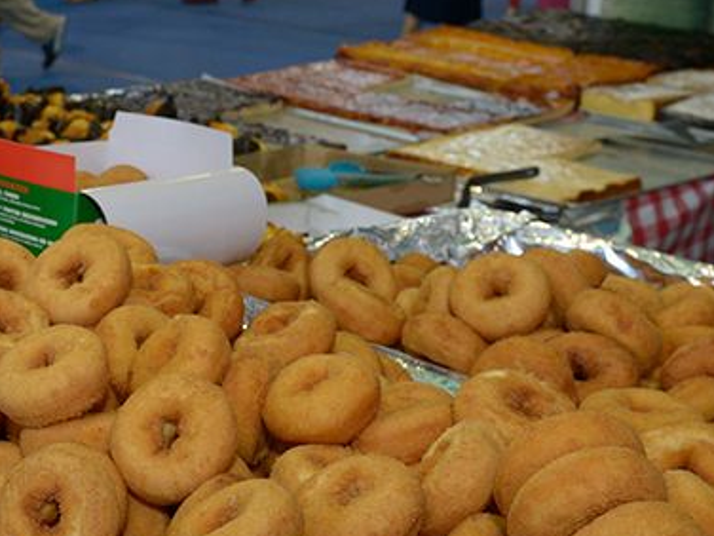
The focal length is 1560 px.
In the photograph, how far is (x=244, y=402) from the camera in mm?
1411

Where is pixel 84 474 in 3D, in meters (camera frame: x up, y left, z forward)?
(-0.17, 0.22, 1.25)

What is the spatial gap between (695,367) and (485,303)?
0.23 metres

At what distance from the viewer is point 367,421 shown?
1424 millimetres

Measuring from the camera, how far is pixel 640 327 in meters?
1.86

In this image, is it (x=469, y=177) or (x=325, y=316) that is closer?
(x=325, y=316)

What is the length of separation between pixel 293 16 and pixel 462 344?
10.5m

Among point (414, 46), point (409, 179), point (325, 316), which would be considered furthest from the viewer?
point (414, 46)

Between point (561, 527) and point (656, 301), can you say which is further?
point (656, 301)

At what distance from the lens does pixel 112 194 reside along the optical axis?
190 centimetres

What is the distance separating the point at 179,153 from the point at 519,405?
943 mm

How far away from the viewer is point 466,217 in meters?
2.51

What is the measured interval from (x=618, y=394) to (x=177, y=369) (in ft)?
1.52

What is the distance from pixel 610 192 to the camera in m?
3.21

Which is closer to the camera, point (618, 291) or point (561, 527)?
point (561, 527)

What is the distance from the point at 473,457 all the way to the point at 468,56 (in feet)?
10.5

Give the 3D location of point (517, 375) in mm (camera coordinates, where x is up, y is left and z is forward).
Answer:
(-101, -148, 1539)

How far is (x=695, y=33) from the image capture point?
15.1ft

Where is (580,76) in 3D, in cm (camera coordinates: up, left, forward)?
(49, -56, 416)

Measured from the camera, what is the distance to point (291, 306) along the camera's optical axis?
1.67m

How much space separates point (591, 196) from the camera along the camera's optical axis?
316cm

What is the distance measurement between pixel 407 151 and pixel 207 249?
1.50 meters

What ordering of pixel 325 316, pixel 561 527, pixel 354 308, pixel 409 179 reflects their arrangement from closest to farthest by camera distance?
pixel 561 527, pixel 325 316, pixel 354 308, pixel 409 179
